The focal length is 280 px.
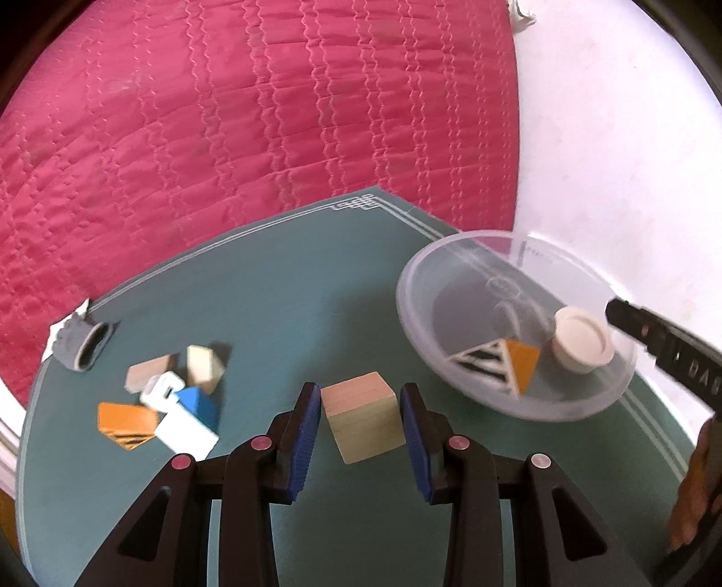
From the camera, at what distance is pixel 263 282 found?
12.43 inches

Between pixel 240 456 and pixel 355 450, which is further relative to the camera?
pixel 355 450

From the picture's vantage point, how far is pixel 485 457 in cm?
6.9

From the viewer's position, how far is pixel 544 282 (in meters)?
0.26

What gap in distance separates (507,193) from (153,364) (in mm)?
904

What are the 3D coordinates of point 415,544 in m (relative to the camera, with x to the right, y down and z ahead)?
(0.030, 0.128, 0.116)

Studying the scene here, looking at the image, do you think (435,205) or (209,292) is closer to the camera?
(209,292)

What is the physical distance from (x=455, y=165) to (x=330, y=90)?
34.5cm

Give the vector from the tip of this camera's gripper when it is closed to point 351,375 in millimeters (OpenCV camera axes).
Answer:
(-8, 10, 79)

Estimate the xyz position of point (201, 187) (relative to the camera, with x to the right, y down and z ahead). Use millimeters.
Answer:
(-282, -227, 388)

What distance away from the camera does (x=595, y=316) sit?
0.19 metres

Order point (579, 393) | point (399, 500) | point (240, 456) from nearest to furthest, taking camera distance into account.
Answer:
point (240, 456) → point (399, 500) → point (579, 393)

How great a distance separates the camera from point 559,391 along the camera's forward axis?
0.17 metres

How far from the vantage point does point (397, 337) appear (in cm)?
23.3

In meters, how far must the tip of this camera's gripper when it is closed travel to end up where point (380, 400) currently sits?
0.02

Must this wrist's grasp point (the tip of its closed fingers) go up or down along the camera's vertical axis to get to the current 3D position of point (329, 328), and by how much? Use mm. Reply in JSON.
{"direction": "up", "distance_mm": 25}

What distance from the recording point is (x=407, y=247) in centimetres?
33.9

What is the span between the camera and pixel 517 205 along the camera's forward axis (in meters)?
0.75

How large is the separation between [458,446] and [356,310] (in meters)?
0.20

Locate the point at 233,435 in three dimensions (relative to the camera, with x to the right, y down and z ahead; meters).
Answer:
(-0.096, 0.088, 0.178)

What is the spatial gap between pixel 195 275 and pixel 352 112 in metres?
0.40

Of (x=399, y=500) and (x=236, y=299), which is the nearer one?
(x=399, y=500)

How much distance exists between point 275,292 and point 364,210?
229 mm

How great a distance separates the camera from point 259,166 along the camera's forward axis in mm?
416

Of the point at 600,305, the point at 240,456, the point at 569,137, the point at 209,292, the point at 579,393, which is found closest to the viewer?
the point at 240,456

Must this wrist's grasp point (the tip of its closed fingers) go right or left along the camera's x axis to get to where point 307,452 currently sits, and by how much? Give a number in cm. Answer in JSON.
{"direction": "left", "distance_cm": 1.9}

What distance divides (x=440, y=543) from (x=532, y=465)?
10.0cm
